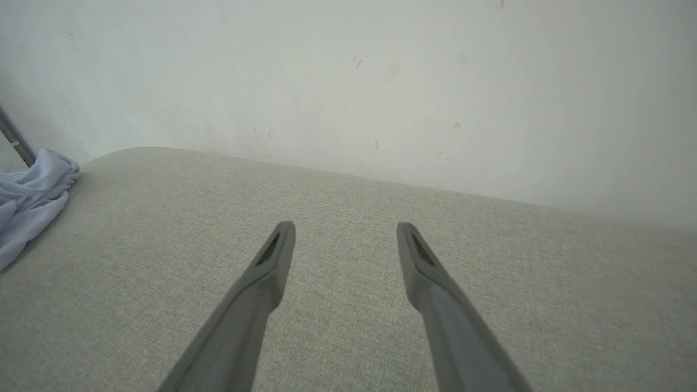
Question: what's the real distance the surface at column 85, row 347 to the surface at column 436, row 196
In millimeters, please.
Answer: 336

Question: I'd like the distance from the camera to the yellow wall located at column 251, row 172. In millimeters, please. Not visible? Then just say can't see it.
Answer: can't see it

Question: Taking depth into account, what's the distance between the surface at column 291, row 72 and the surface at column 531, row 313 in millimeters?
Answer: 459

